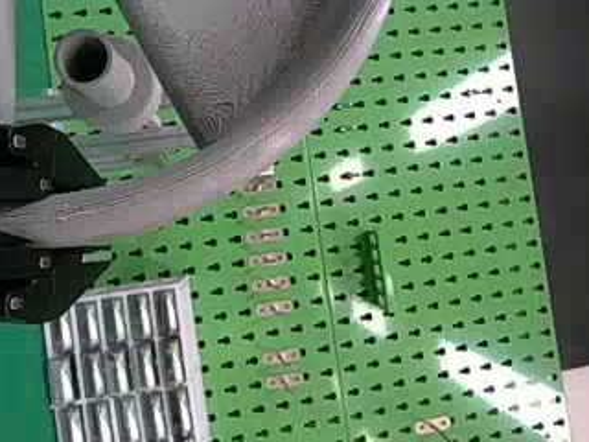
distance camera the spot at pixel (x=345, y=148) around 851 mm
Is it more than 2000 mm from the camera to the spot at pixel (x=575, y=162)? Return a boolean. false
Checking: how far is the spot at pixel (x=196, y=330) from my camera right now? around 782 mm
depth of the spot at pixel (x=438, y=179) around 880 mm
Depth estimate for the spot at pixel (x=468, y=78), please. around 903 mm
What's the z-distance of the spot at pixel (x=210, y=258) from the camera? around 796 mm
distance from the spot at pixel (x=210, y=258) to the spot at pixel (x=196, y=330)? around 146 mm
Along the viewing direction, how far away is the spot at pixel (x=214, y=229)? around 801 mm
